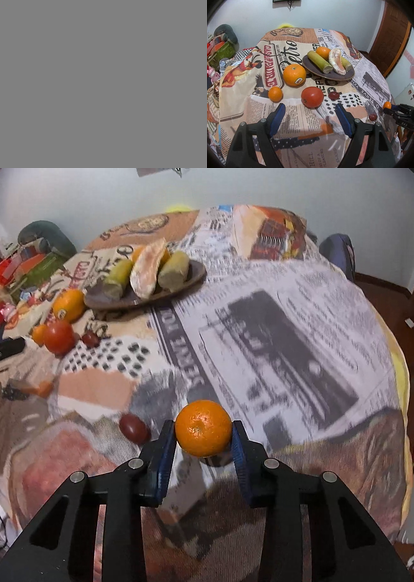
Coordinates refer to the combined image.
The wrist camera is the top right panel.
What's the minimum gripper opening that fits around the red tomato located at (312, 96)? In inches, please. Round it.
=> 2 in
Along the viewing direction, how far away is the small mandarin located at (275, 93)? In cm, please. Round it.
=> 17 cm
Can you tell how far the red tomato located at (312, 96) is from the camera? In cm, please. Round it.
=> 16 cm
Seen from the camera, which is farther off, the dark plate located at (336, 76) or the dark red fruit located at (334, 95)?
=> the dark plate
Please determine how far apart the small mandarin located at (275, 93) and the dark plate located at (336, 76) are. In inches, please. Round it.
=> 7 in
